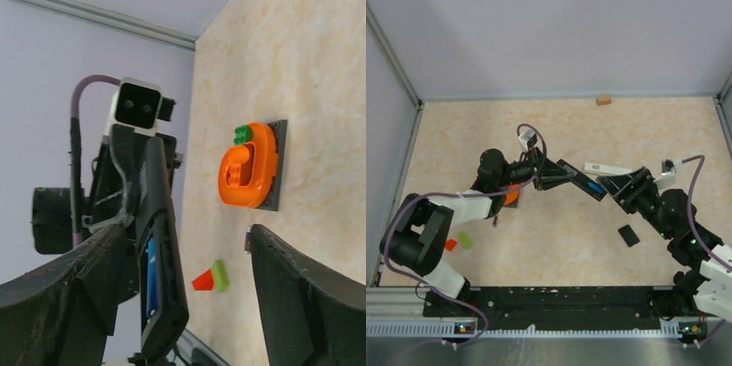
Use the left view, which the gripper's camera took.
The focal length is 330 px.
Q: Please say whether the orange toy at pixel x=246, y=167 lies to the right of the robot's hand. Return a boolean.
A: True
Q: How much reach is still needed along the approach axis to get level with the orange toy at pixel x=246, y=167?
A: About 0.267 m.
